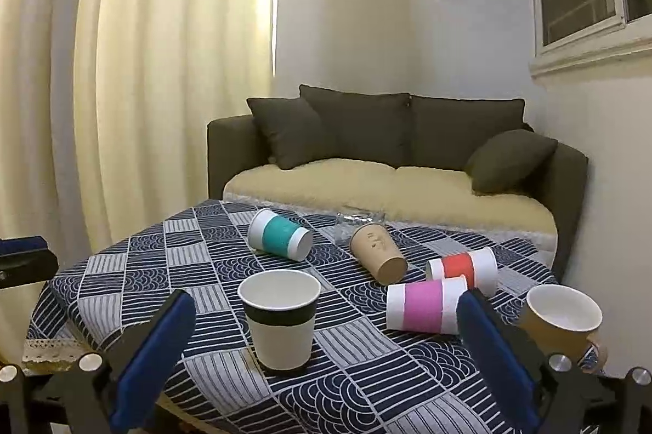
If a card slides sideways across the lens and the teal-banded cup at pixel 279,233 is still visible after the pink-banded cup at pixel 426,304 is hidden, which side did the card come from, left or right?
right
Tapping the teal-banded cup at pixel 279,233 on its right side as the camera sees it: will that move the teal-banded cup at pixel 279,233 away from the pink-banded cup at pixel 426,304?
yes
